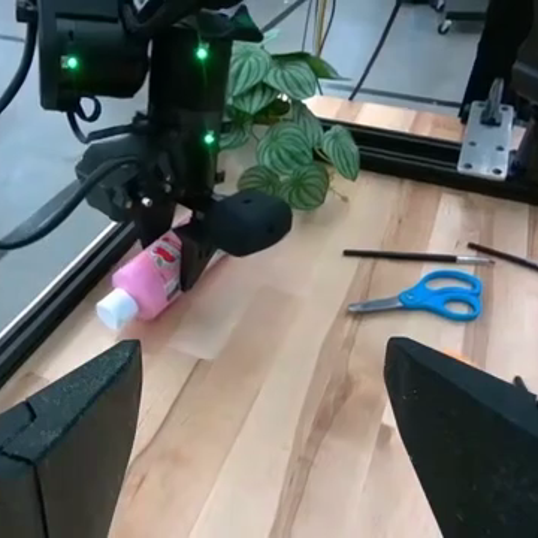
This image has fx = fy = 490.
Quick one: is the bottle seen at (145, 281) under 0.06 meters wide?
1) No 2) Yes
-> 2)
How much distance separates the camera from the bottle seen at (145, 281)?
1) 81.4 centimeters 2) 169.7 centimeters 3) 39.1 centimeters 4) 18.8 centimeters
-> 3)
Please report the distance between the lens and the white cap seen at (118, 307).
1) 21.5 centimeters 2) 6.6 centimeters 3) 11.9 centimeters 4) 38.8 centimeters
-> 4)
